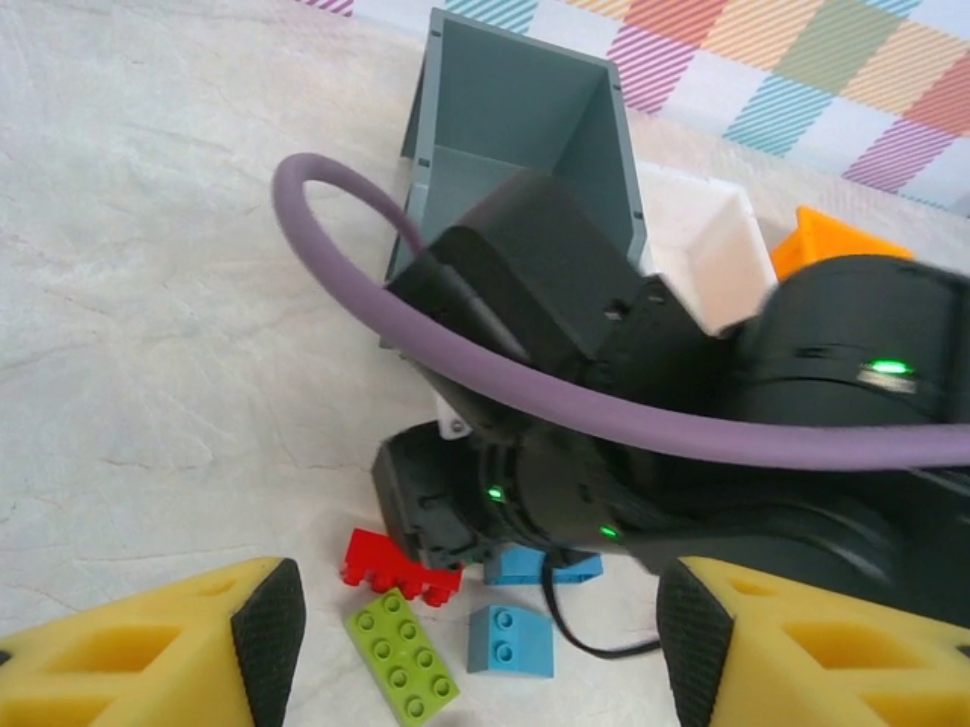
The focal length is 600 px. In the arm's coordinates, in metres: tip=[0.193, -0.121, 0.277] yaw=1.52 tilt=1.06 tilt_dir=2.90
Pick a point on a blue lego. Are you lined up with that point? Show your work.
Blue lego: at (510, 639)
Where the gripper would land if lowered straight down: (318, 698)
Error right in the image ≈ 0.091 m
Error up in the image ≈ 0.026 m
Image right, in the arm's axes = (cos(yaw), sin(yaw)) = (cos(1.52), sin(1.52)) = (0.051, 0.999)
Image up, in the arm's axes = (-sin(yaw), cos(yaw)) = (-0.999, 0.051)
Move = error right * image right + error up * image up = 0.091 * (0.051, 0.999) + 0.026 * (-0.999, 0.051) = (-0.021, 0.092) m
Goal = tip + move = (0.193, -0.121) + (-0.021, 0.092) = (0.172, -0.029) m
Length of the move = sqrt((-0.021)^2 + 0.092^2) = 0.094 m
Lined up (within 0.02 m)? 0.094 >= 0.02, so no
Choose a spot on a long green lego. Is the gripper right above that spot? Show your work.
Long green lego: at (409, 670)
Where the gripper would land if lowered straight down: (318, 698)
Error right in the image ≈ 0.042 m
Error up in the image ≈ 0.012 m
Image right, in the arm's axes = (cos(yaw), sin(yaw)) = (cos(1.52), sin(1.52)) = (0.051, 0.999)
Image up, in the arm's axes = (-sin(yaw), cos(yaw)) = (-0.999, 0.051)
Move = error right * image right + error up * image up = 0.042 * (0.051, 0.999) + 0.012 * (-0.999, 0.051) = (-0.010, 0.043) m
Goal = tip + move = (0.193, -0.121) + (-0.010, 0.043) = (0.183, -0.078) m
Length of the move = sqrt((-0.010)^2 + 0.043^2) = 0.044 m
Lined up (within 0.02 m)? 0.044 >= 0.02, so no
